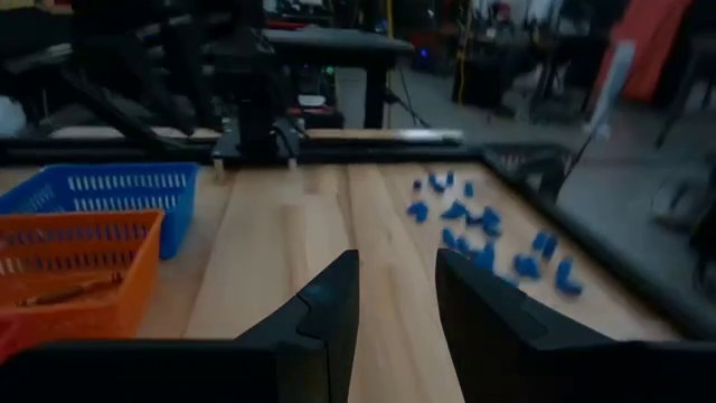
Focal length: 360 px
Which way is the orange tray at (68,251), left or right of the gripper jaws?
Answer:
left
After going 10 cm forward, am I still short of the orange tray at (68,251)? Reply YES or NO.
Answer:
YES.
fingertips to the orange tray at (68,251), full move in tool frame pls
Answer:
25.7 cm left, 8.8 cm down and 17.2 cm forward.
